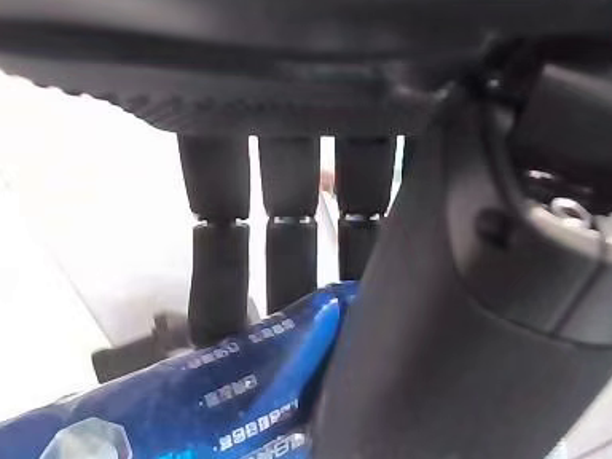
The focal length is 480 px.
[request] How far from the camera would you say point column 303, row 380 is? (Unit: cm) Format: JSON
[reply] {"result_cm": 10.7}
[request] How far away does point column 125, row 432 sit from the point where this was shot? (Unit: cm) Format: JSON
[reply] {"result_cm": 9.8}
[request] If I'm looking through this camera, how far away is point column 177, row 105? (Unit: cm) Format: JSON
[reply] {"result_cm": 7.6}
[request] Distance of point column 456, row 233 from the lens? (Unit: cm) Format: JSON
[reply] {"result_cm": 5.6}
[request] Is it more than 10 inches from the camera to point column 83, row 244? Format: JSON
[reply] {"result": true}
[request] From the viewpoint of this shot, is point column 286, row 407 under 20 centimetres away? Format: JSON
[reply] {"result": true}
